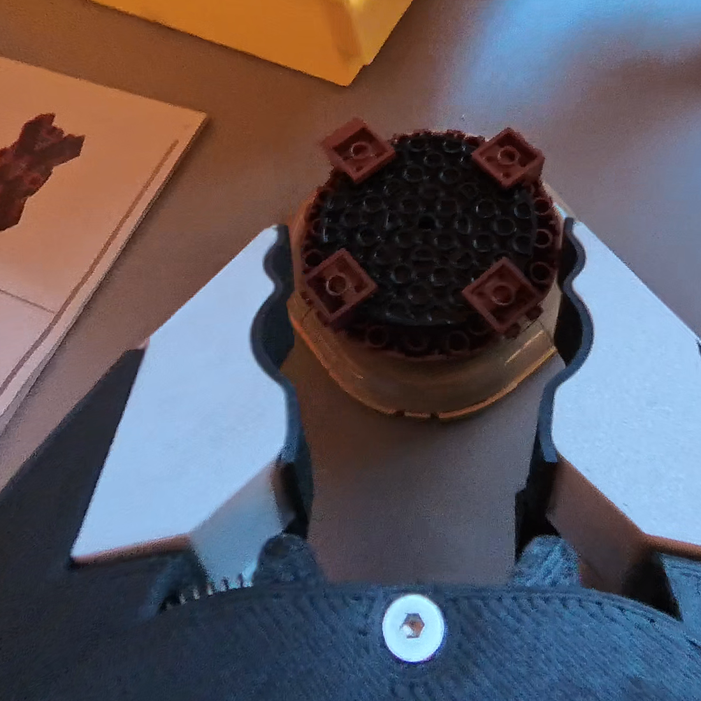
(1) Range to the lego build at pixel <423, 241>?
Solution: Around 0.144 metres
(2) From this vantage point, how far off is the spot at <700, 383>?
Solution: Around 0.076 metres
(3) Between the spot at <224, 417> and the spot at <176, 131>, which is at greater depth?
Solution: The spot at <176, 131>
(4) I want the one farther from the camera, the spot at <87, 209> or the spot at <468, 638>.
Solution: The spot at <87, 209>
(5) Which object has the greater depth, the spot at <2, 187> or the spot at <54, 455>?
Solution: The spot at <2, 187>
